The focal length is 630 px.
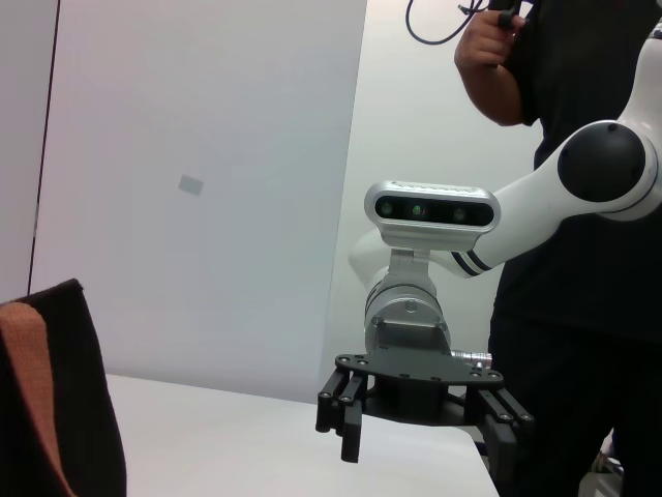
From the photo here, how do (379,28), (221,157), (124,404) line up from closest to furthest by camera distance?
1. (124,404)
2. (221,157)
3. (379,28)

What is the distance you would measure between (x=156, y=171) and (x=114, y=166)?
0.185ft

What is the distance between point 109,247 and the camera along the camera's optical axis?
86.5 centimetres

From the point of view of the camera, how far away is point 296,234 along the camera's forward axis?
0.862 meters

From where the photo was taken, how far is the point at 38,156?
0.840 m

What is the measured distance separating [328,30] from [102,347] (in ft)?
1.727

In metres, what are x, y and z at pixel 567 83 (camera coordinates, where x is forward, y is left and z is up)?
(0.848, -0.324, 0.224)

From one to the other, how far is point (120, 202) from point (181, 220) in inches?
3.34

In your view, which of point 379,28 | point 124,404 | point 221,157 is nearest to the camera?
point 124,404

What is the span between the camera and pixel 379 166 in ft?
6.150

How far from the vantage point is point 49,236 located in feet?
2.818

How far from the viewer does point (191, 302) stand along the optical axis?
872 mm

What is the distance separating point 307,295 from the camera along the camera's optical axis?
0.869 metres

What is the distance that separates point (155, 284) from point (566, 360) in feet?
1.862

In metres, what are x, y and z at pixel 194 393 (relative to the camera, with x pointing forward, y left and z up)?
(0.823, 0.168, -0.186)

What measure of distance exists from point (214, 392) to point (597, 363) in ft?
1.664

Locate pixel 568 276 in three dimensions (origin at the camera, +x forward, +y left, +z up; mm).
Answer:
(841, -324, -34)

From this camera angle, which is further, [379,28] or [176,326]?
[379,28]

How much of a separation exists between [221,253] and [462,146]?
1183 millimetres

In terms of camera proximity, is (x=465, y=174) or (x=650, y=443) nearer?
(x=650, y=443)

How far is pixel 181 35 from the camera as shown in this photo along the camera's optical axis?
0.838 meters

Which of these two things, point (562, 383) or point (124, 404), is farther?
point (562, 383)

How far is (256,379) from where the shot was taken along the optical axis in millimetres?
876
